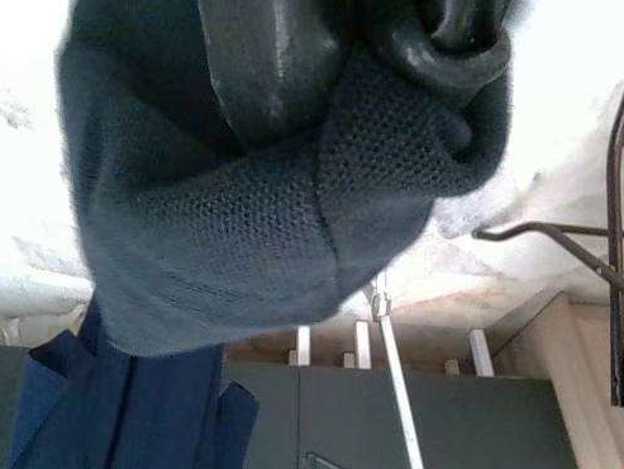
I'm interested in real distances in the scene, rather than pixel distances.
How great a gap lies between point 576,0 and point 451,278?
31.05 inches

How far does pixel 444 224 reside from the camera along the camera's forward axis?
1.27 metres

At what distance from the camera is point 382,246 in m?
0.08

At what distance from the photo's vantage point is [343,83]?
64mm

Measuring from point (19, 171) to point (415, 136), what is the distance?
4.261 ft

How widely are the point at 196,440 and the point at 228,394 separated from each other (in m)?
0.11

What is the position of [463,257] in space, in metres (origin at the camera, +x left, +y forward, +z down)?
(-0.411, 1.368, 0.064)

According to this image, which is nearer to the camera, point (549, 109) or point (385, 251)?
point (385, 251)

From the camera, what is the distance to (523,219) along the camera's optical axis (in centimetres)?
124.2

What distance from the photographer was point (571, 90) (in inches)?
38.02

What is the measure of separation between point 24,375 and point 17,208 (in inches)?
24.25

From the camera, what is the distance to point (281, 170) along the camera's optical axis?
66 millimetres

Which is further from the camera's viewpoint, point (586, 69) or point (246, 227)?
point (586, 69)

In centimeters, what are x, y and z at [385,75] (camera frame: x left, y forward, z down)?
(-0.9, 6.4, -2.0)

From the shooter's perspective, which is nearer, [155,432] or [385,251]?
[385,251]

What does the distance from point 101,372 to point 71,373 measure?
0.05 m

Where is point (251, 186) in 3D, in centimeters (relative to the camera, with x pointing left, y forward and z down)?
(0.8, 6.7, -0.6)

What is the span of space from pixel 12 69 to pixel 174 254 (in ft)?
3.54

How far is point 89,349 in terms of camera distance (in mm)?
843

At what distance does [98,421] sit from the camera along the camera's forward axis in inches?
32.32

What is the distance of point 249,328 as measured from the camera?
11.7cm
